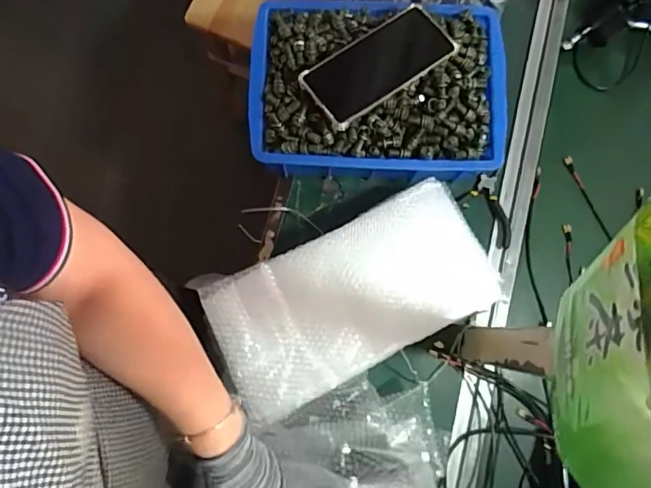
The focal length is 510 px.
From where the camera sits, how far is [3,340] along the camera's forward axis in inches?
9.72

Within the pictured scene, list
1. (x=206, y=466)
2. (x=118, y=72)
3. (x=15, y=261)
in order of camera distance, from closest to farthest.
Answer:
(x=15, y=261)
(x=206, y=466)
(x=118, y=72)

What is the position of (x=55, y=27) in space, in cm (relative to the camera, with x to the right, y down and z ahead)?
(-85.5, -68.6, 160.5)

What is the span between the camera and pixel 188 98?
176.1 cm

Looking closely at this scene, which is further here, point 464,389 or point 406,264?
point 464,389

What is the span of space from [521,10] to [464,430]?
57.9cm

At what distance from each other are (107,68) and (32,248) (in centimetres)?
161.5

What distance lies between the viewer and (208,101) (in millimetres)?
1752

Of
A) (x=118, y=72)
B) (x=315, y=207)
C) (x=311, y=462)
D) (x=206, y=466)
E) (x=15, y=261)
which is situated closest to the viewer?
(x=15, y=261)

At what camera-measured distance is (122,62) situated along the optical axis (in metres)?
1.693

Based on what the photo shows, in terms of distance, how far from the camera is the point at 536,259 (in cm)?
68.1

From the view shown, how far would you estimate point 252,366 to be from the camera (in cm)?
53.3

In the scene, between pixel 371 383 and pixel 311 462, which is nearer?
pixel 311 462

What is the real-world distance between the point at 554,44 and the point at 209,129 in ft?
4.243

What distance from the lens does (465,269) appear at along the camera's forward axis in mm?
561

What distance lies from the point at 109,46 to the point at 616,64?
1515 millimetres

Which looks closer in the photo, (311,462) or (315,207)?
(311,462)

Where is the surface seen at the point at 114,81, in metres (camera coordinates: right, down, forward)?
(-0.716, -0.550, 1.720)

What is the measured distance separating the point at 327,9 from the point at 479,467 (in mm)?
579

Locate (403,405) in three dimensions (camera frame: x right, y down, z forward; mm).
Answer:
(89, 184, 580)

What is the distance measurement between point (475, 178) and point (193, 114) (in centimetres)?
133.7

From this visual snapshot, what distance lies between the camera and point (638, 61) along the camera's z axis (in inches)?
27.55

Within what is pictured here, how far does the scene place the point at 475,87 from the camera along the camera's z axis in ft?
1.944
